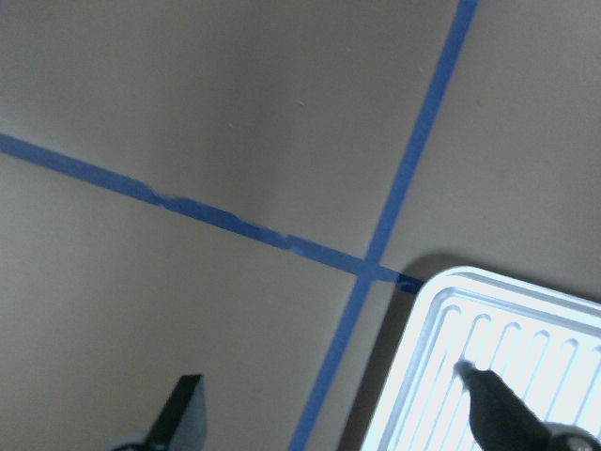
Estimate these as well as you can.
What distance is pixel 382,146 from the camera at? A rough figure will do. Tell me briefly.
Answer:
Around 25 centimetres.
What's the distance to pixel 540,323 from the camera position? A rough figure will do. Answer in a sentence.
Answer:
Pixel 540,323 sits about 27 centimetres away.
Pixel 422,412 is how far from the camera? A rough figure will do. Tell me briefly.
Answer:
Looks like 27 centimetres.
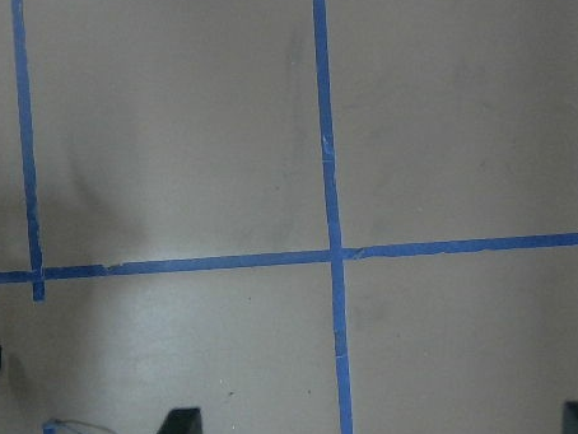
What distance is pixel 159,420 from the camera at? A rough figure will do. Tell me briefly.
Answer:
Around 51 centimetres.
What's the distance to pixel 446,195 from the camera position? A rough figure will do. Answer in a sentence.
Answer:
Pixel 446,195 sits about 48 centimetres away.
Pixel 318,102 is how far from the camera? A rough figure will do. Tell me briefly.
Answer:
Looks like 48 centimetres.
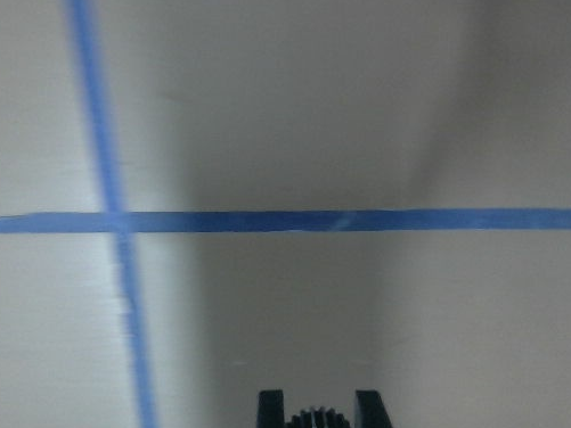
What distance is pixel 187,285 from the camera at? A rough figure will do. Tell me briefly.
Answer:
Around 25 centimetres.
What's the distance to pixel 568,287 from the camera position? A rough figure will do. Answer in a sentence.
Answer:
Pixel 568,287 sits about 25 centimetres away.
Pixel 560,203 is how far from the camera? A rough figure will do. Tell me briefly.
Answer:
Looks like 24 centimetres.
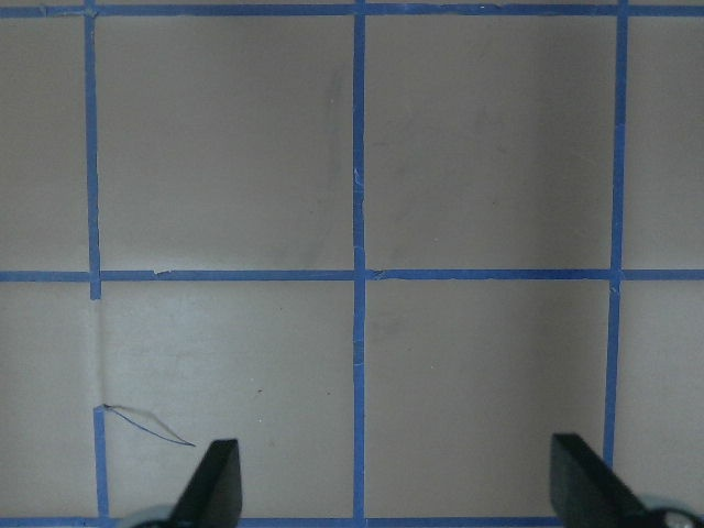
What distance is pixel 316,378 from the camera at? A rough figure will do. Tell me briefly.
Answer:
Around 49 centimetres.
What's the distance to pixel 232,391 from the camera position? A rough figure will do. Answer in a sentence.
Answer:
Pixel 232,391 sits about 49 centimetres away.
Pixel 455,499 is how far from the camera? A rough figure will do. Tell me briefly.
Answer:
Looks like 50 centimetres.
